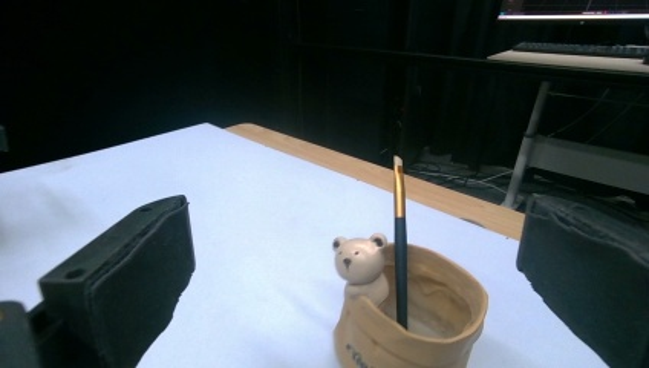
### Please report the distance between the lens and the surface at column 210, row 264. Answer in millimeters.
Somewhere near 318 mm.

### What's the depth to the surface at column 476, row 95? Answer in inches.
It's roughly 73.8 in from the lens.

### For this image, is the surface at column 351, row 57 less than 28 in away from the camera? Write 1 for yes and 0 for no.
0

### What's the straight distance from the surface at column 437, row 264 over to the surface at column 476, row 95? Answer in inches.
The distance is about 75.7 in.

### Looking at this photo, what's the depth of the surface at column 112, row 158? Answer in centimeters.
Depth: 53.6 cm.

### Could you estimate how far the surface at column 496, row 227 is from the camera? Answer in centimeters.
Approximately 39.3 cm.

